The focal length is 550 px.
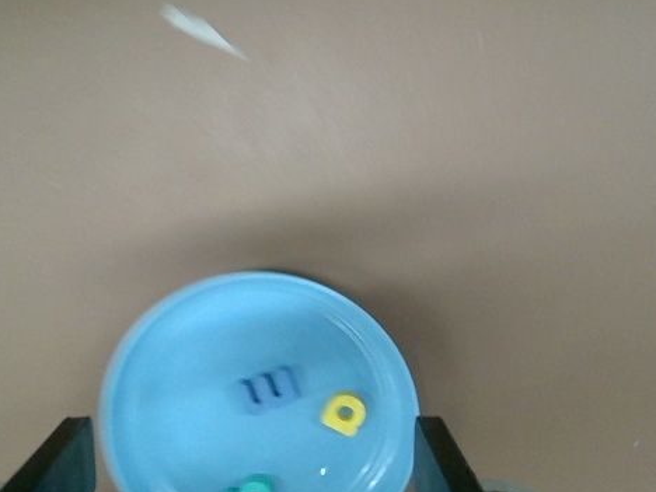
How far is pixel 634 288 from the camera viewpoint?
0.369m

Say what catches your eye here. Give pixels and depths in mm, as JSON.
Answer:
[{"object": "blue plate", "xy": [167, 358], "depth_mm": 347}]

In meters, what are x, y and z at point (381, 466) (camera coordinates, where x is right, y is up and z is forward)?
(0.034, -0.142, 0.359)

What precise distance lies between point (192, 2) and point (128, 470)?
29.8cm

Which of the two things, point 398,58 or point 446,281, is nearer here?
point 398,58

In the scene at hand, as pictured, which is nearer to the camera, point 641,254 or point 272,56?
point 272,56

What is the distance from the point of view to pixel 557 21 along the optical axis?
0.342 meters

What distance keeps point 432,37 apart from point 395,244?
132mm

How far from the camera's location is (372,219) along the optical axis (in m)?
0.351

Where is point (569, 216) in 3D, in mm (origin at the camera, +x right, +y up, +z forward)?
(155, 19, 359)

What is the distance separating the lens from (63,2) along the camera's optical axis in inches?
12.58

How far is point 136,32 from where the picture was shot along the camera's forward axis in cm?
32.5

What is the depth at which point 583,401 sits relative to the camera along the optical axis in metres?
0.377

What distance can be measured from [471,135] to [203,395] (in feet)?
0.790

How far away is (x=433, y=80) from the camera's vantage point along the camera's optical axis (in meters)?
0.342

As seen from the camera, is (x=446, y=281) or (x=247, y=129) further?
(x=446, y=281)

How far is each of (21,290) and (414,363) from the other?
263mm

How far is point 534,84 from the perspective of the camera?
13.63 inches
